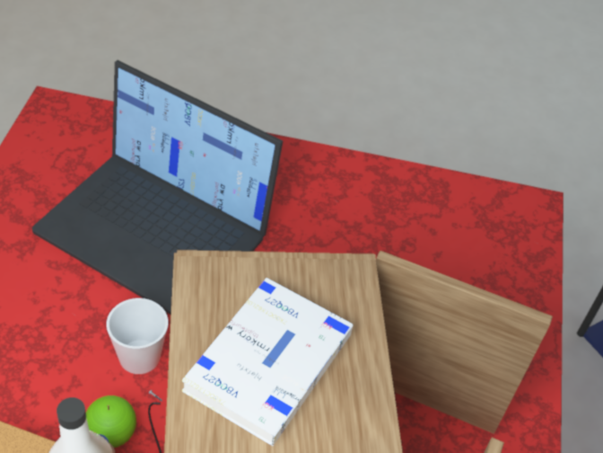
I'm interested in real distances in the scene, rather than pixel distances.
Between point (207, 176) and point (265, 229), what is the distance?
13.0 centimetres

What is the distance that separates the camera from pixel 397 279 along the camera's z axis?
3.900 ft

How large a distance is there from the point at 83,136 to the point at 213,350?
0.76 meters

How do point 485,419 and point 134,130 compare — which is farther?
point 134,130

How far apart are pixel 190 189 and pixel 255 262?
44.3 cm

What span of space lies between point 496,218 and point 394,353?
0.43m

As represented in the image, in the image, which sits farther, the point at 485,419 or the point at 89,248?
the point at 89,248

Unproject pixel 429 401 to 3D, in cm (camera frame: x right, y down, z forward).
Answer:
(18.6, 25.5, 134.4)

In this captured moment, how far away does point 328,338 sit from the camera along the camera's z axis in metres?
1.06

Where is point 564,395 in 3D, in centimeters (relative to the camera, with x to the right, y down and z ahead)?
(67.7, 43.3, 238.4)

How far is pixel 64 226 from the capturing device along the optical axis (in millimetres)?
1501

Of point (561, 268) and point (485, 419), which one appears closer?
point (485, 419)

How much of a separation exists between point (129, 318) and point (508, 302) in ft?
1.80

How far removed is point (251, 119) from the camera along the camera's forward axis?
2968mm

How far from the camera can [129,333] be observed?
4.468 feet

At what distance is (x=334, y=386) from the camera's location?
1.04 m

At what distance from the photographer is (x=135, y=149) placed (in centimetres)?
158.0

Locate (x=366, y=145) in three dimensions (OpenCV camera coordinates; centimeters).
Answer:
(20.8, -26.0, 293.9)

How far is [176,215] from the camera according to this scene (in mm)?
1542

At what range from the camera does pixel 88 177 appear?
1.58 m

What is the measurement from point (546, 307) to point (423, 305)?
38.4cm
